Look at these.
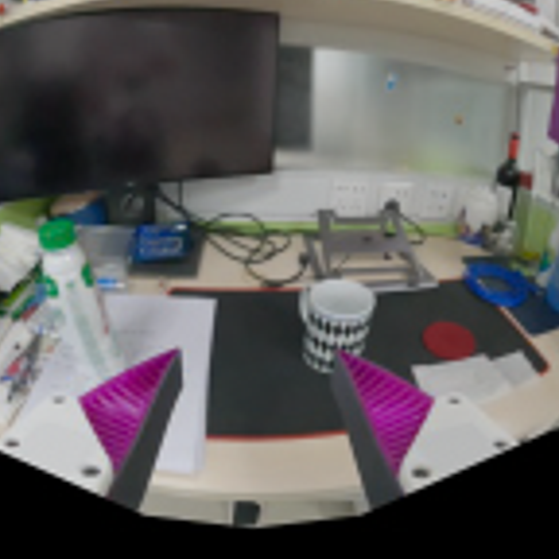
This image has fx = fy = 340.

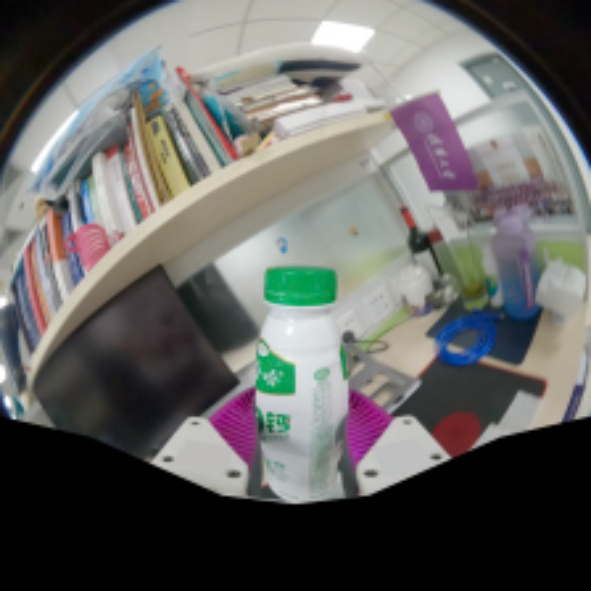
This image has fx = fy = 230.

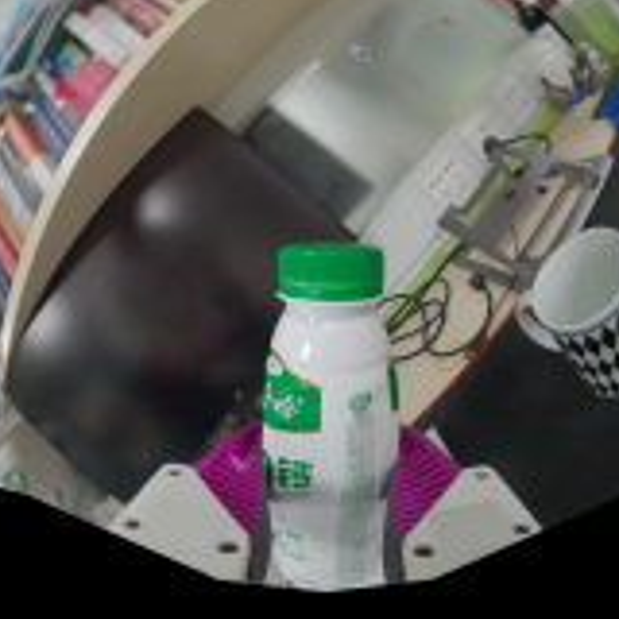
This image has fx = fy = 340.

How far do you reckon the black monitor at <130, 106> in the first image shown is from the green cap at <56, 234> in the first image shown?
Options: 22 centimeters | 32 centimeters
32 centimeters
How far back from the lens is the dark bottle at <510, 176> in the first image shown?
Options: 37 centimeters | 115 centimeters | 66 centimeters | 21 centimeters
66 centimeters
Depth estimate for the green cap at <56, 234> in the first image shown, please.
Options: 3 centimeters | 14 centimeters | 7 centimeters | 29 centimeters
29 centimeters
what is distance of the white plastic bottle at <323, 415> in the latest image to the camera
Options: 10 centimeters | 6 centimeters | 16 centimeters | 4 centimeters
10 centimeters
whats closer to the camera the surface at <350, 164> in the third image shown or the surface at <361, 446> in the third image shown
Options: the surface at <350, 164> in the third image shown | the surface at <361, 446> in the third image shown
the surface at <361, 446> in the third image shown
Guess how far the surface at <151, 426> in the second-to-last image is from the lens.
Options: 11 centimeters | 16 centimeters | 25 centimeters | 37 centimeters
37 centimeters
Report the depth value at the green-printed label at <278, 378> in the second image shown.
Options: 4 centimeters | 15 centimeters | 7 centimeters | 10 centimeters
10 centimeters
